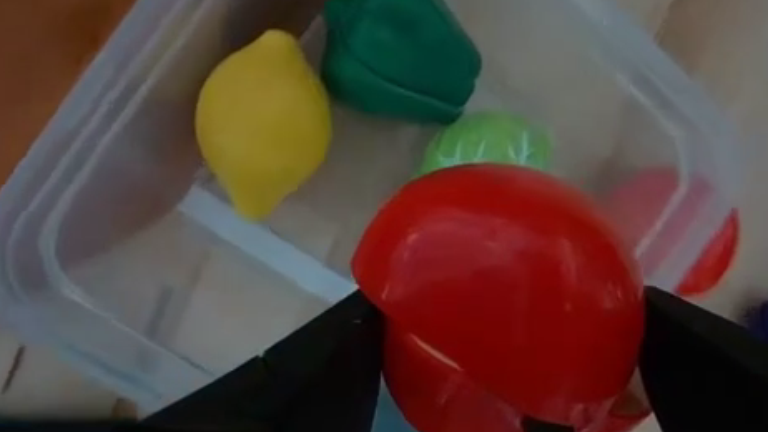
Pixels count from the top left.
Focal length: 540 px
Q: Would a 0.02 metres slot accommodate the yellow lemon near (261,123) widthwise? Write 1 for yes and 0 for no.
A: 0
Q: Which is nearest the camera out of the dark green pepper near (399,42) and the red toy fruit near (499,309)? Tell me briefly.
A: The red toy fruit, I think.
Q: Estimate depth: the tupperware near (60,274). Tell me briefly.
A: Depth: 0.150 metres.
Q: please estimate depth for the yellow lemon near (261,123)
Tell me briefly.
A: About 0.167 metres from the camera.
